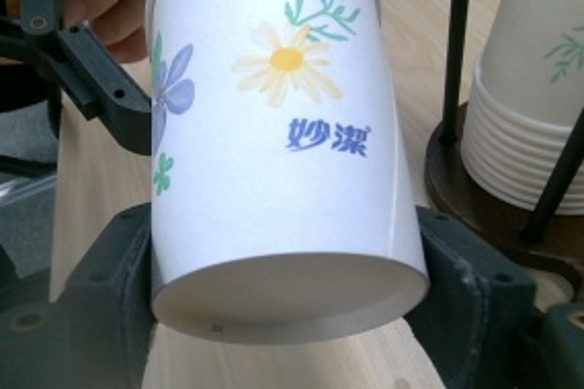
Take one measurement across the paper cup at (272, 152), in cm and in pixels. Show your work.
True size ~ 4.4 cm
Endpoints: (155, 155), (402, 149)
Apparent size = sqrt((402 - 155)**2 + (155 - 149)**2) = 247 px
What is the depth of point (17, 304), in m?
0.415
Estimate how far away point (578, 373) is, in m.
0.055
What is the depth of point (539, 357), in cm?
6.6
